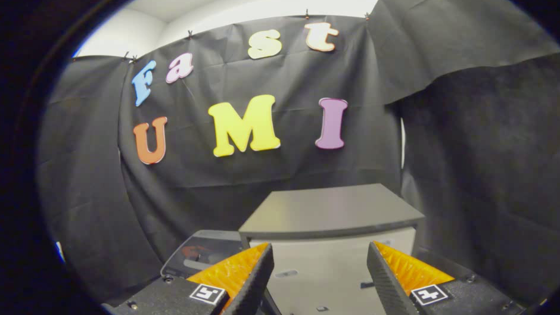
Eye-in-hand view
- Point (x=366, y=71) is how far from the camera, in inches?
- Roughly 18.9 in from the viewpoint.
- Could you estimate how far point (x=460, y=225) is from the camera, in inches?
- Close to 13.4 in.
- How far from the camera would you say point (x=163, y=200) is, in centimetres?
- Looks like 58.6 cm.
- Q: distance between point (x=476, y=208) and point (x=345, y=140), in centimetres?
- approx 46.0 cm
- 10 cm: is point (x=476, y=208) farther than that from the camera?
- Yes
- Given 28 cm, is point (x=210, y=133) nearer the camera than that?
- No
